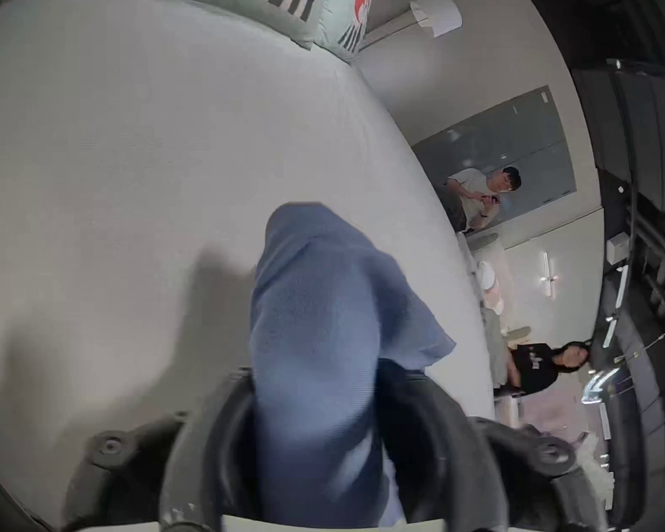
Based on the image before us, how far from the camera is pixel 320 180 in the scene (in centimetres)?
25.2

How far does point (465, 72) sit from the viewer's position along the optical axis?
1.746m

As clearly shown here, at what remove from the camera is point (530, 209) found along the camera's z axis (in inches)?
95.24

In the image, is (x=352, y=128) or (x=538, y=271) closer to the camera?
(x=352, y=128)

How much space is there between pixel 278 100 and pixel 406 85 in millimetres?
2651

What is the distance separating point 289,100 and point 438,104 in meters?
2.682

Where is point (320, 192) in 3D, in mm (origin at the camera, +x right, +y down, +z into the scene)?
(-13, -76, 243)

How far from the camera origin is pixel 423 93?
2053 mm

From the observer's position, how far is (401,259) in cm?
37.3

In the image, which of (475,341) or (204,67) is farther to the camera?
(475,341)

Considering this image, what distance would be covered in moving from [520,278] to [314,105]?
13.353ft

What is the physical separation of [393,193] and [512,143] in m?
2.827

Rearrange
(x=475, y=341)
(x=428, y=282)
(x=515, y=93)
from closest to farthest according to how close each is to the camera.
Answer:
1. (x=428, y=282)
2. (x=475, y=341)
3. (x=515, y=93)

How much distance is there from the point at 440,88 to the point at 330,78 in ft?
7.874

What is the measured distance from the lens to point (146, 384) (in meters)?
0.082

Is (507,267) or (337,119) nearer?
(337,119)

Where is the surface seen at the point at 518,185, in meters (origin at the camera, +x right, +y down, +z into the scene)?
(1.556, -0.669, 1.554)

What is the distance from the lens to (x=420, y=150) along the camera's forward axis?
2.493 m

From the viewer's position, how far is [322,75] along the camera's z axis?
42.6cm

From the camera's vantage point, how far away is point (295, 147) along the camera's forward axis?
9.21 inches

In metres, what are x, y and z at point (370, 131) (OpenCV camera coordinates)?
(0.094, -0.332, 0.532)

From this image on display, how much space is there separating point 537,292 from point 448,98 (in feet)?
10.873

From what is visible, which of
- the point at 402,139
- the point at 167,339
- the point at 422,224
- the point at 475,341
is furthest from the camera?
the point at 402,139
